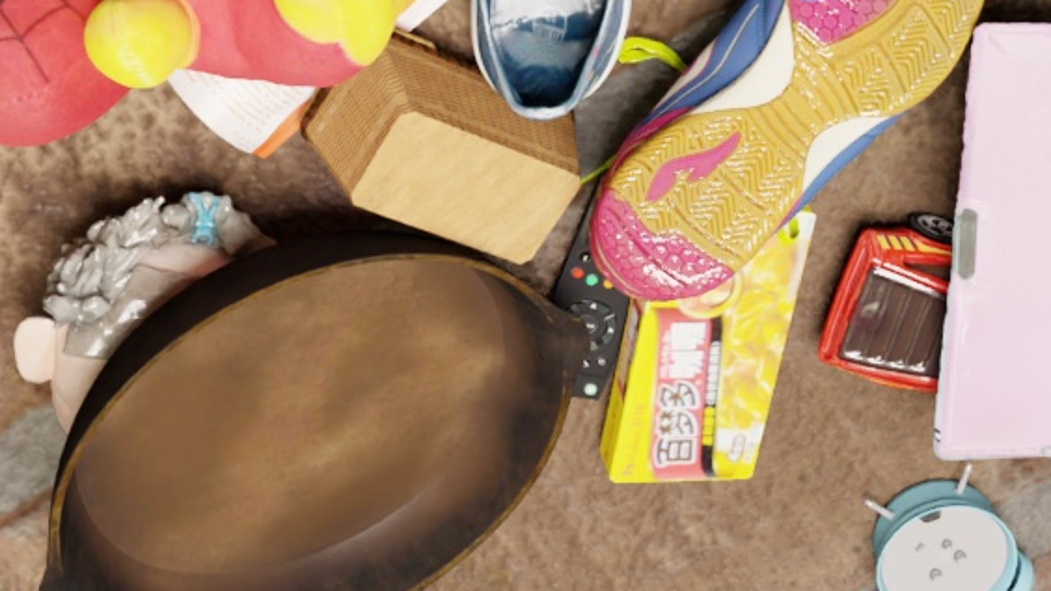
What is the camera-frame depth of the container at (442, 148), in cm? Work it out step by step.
Edge pixels: (327, 91), (565, 213)
True size across the line of sight ≈ 11.5 cm
Size in the image = √((565 − 327)² + (213 − 91)²) = 267 px
Focal length ≈ 1710 px
Distance from the camera = focal length × true size ÷ size in the image = 1710 × 11.5 ÷ 267 = 73.7 cm
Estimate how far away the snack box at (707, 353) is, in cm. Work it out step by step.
Edge pixels: (801, 211), (737, 480)
True size across the line of sight ≈ 13.3 cm
Size in the image = √((801 − 737)² + (480 − 211)²) = 277 px
Distance from the camera = focal length × true size ÷ size in the image = 1710 × 13.3 ÷ 277 = 82.1 cm
